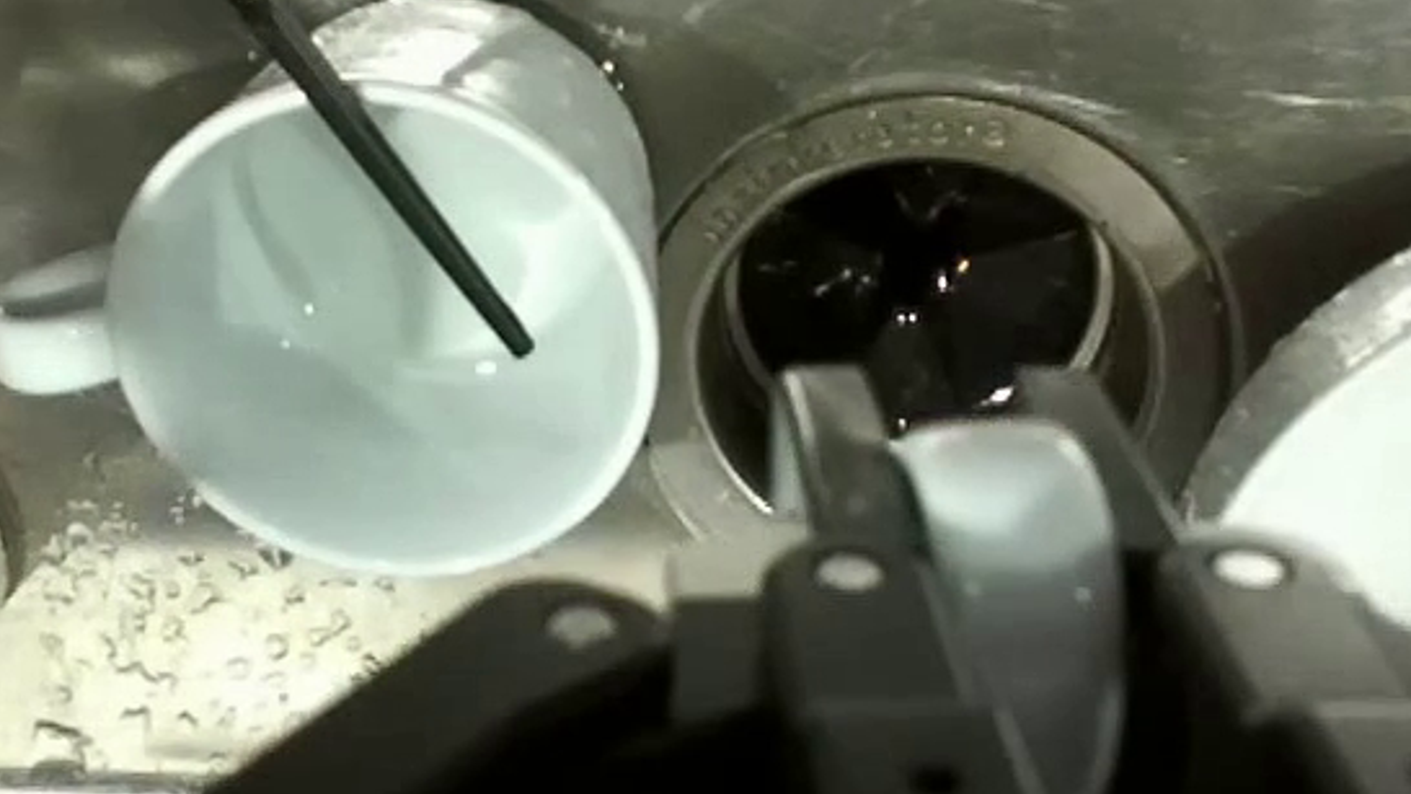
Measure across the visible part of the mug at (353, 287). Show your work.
True size ≈ 8.7 cm
Opposite edges: (210, 117), (560, 532)
Apparent size = √((560 − 210)² + (532 − 117)²) = 543 px
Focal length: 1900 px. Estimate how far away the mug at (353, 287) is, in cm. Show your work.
Distance = focal length × true size ÷ apparent size = 1900 × 8.7 ÷ 543 = 30.4 cm
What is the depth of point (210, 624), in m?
0.419
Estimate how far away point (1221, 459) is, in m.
0.318
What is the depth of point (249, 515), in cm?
31.5
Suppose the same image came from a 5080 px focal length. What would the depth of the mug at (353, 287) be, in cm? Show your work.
Distance = focal length × true size ÷ apparent size = 5080 × 8.7 ÷ 543 = 81.4 cm
